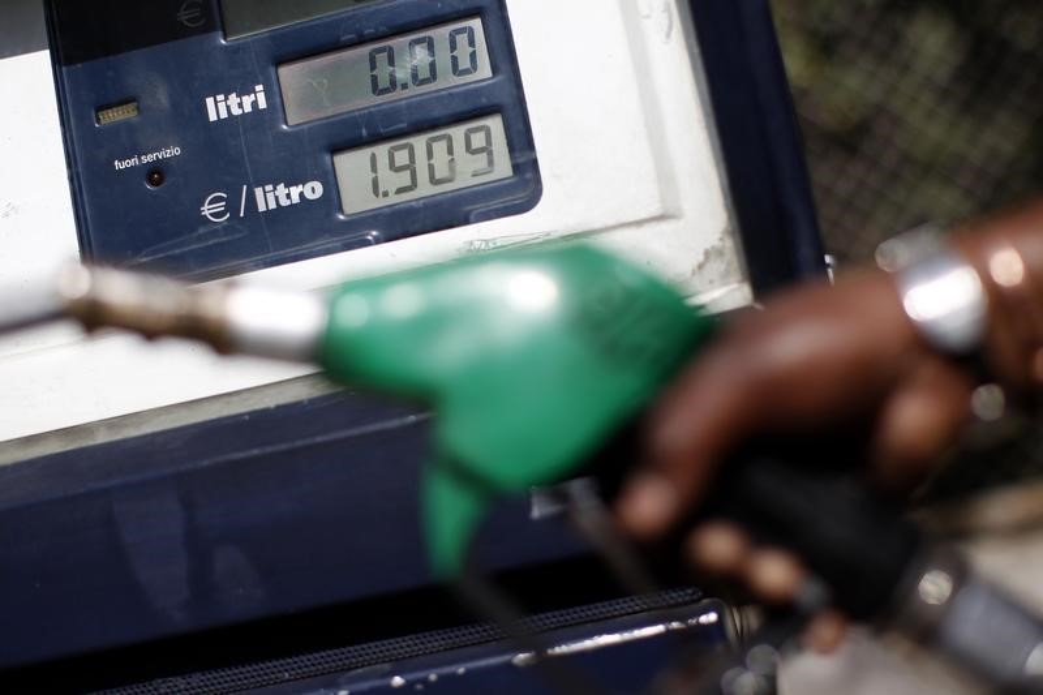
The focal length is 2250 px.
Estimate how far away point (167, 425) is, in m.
1.236
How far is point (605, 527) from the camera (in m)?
0.710
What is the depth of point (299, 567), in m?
1.133
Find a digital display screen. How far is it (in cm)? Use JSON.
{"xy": [383, 72], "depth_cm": 125.1}
